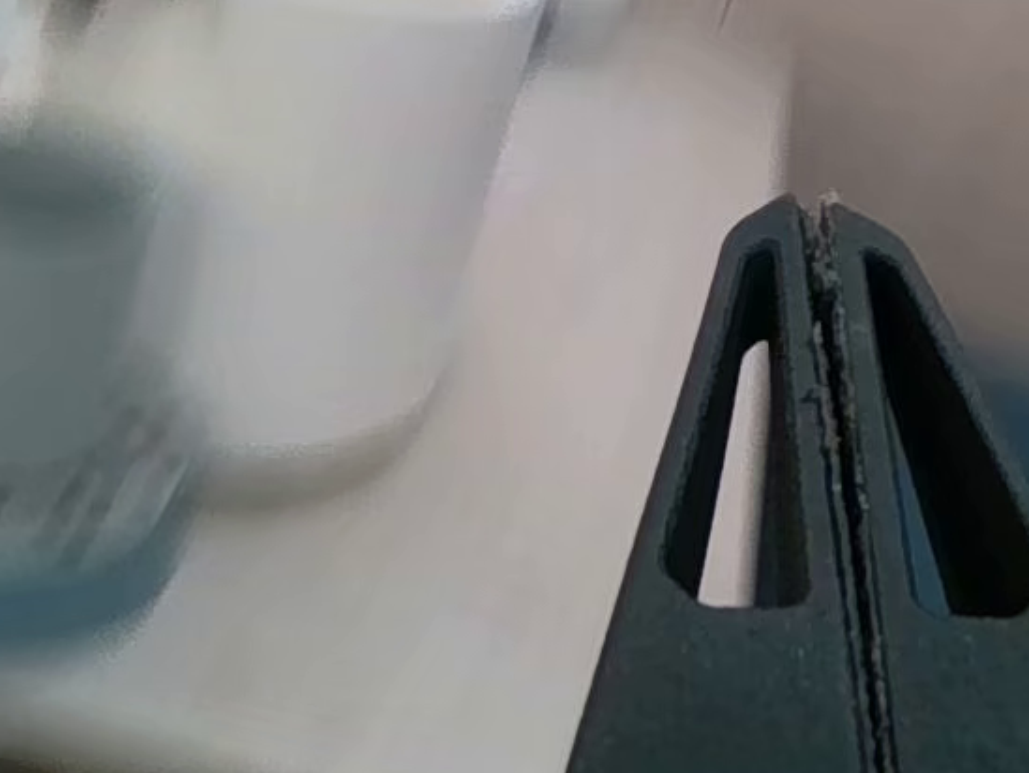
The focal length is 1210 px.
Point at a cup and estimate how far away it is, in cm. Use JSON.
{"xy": [23, 192], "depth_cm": 41.5}
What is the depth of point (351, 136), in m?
0.45
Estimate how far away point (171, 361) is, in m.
0.49
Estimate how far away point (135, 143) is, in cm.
45.0
